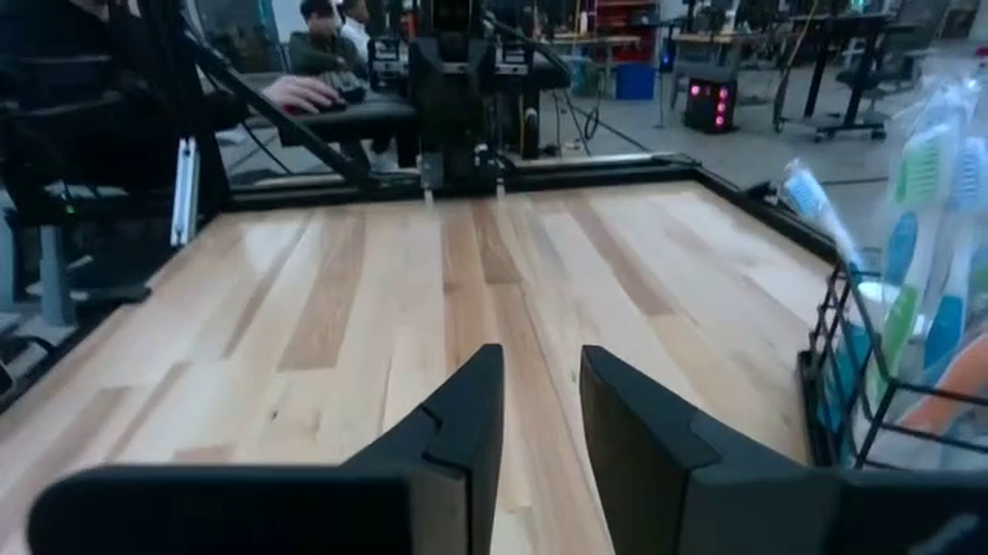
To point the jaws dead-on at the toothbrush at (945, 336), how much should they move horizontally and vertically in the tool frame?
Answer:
Right: 178 mm and down: 40 mm.
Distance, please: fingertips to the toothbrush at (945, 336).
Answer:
204 mm.
